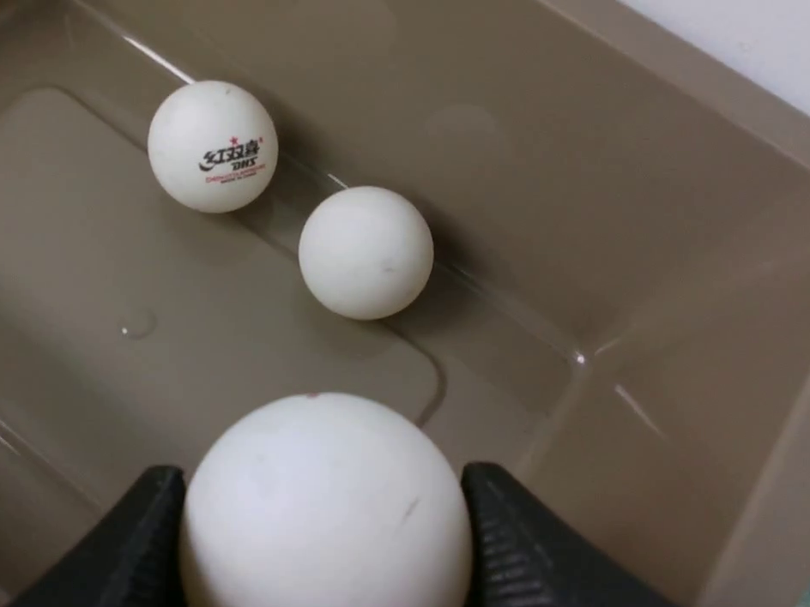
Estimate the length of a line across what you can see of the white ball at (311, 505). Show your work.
Actual size ≈ 3.6 cm
Edges: (185, 505), (464, 505)
Size in pixels = 464 - 185 = 279 px
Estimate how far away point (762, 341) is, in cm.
17.3
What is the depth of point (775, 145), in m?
0.170
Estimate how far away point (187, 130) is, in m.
0.225
